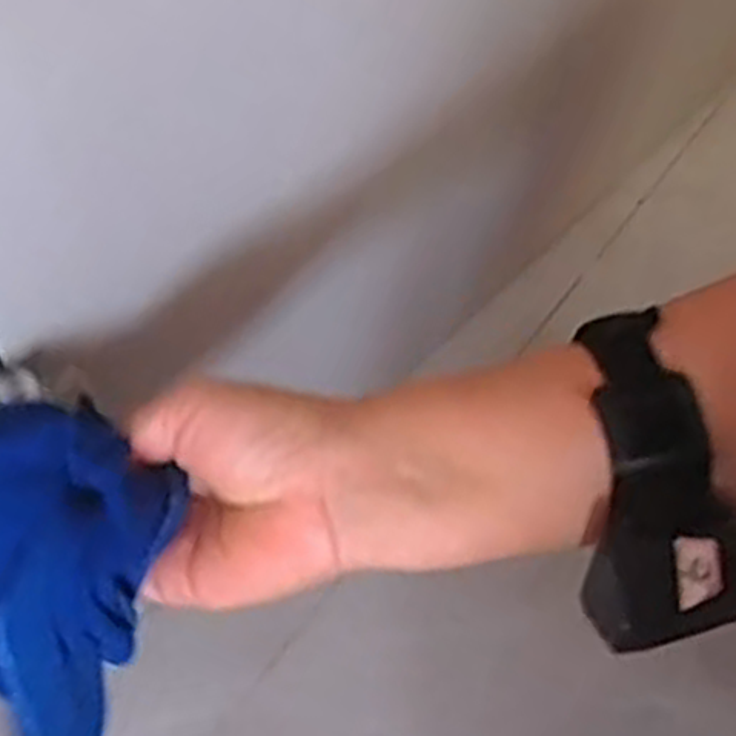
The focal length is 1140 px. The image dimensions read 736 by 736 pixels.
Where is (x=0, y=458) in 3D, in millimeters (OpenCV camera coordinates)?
(-127, 30, 405)

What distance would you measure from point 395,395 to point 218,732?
33.0 centimetres

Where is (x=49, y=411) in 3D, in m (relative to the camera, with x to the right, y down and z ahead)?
(-0.114, 0.014, 0.420)

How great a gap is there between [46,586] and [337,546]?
10.1cm

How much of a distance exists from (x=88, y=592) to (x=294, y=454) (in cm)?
8.4

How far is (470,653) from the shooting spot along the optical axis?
69.3 centimetres

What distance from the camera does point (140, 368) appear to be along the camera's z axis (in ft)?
1.64

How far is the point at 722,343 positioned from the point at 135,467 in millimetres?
215

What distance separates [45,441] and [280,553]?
92mm

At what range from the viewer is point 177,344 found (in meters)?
0.51

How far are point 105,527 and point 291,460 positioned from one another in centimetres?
6.9

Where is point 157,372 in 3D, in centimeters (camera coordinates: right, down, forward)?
(-9.2, 0.1, 50.6)

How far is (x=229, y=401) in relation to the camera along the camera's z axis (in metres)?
0.42

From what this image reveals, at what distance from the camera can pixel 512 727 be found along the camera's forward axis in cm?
67.9

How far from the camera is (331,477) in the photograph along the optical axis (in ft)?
1.33

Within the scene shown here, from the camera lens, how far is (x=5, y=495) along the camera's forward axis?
0.40 metres

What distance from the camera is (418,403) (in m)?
0.41

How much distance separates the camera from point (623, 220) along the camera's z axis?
0.84 m
